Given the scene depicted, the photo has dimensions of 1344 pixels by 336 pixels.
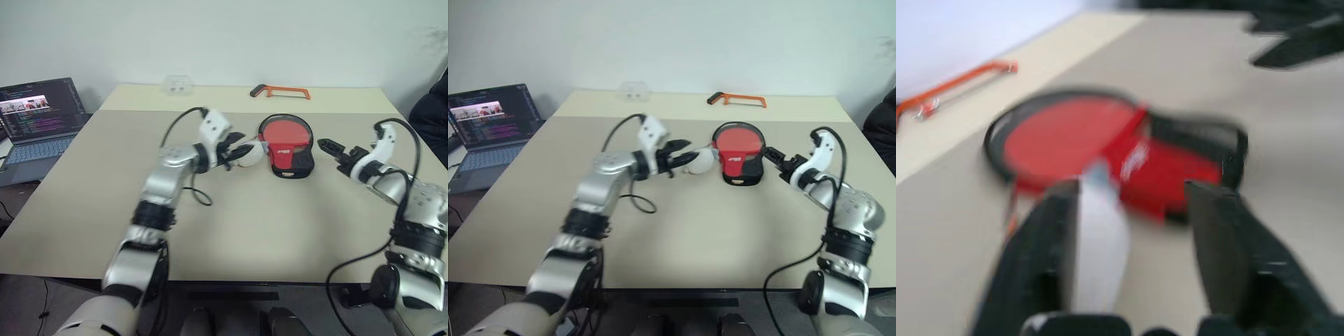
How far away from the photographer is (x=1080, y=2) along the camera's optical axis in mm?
698

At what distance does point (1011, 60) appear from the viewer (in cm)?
54.5

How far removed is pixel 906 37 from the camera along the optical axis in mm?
433

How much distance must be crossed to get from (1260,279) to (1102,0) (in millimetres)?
810

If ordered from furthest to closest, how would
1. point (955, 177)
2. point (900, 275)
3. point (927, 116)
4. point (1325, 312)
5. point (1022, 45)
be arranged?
1. point (1022, 45)
2. point (927, 116)
3. point (955, 177)
4. point (900, 275)
5. point (1325, 312)

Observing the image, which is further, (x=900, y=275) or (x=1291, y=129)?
(x=1291, y=129)

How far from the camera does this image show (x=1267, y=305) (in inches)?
3.04

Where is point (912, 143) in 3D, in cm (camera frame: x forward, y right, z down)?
(38.7, -26.2, -3.1)

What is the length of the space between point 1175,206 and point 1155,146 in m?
0.073

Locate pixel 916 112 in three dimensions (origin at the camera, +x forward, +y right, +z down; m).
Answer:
(0.438, -0.291, -0.080)

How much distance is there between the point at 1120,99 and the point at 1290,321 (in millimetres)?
341

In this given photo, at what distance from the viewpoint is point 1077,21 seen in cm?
70.5

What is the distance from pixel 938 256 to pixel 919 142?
0.671ft

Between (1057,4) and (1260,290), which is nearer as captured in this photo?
(1260,290)

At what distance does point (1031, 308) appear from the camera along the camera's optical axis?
0.071 meters

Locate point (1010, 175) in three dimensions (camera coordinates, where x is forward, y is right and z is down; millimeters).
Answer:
(292, -102, 7)

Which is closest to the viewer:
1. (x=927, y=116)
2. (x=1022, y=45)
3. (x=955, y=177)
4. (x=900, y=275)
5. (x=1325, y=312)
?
(x=1325, y=312)

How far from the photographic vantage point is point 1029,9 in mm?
588

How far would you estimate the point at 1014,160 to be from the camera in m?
0.313

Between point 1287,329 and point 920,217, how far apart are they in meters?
0.305

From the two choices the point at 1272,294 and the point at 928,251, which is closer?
the point at 1272,294

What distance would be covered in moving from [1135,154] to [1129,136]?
1.14 inches

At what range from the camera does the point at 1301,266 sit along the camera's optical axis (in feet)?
0.253
